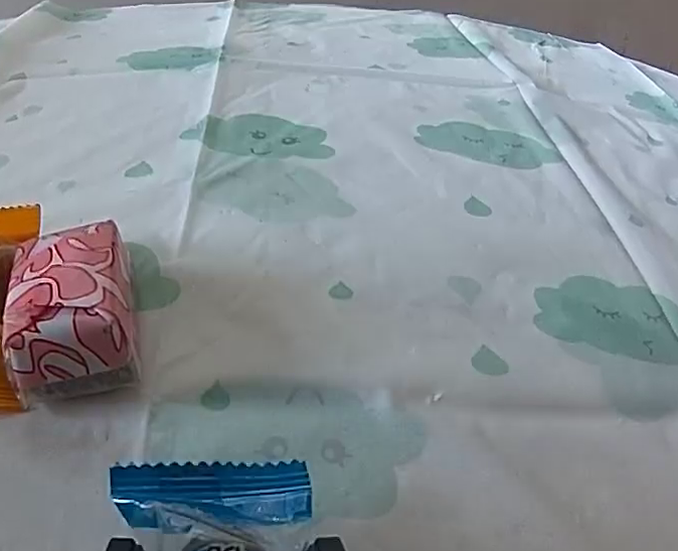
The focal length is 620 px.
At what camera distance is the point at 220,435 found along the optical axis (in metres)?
0.15

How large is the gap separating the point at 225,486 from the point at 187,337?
0.06m

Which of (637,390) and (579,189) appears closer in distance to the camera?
(637,390)

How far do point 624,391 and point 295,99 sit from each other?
21.1 centimetres

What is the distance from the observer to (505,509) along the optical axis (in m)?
0.14

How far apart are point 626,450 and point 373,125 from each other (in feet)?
0.62

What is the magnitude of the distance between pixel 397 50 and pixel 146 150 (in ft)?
0.67

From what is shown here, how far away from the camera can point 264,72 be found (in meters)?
0.34

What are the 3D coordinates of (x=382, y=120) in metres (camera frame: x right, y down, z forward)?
(0.023, -0.076, 0.297)

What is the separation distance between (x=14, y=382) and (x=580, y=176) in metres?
0.26

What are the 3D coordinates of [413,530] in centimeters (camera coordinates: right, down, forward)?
(1.9, 5.7, 13.2)

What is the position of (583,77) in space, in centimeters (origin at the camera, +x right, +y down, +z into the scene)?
(18.1, -14.8, 41.1)

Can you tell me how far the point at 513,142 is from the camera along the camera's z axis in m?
0.30

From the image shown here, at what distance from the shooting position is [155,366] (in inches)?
6.36

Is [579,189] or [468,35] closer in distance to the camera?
[579,189]

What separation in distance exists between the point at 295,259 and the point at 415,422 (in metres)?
0.07

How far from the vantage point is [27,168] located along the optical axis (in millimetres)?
242

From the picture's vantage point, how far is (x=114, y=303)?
5.71 inches

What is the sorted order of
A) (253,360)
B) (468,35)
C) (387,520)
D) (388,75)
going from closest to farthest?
(387,520)
(253,360)
(388,75)
(468,35)

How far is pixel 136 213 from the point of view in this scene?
21.8 centimetres

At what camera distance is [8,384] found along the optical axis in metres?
0.15

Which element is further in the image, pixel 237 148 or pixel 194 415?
pixel 237 148

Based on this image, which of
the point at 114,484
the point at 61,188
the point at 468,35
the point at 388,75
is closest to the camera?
the point at 114,484
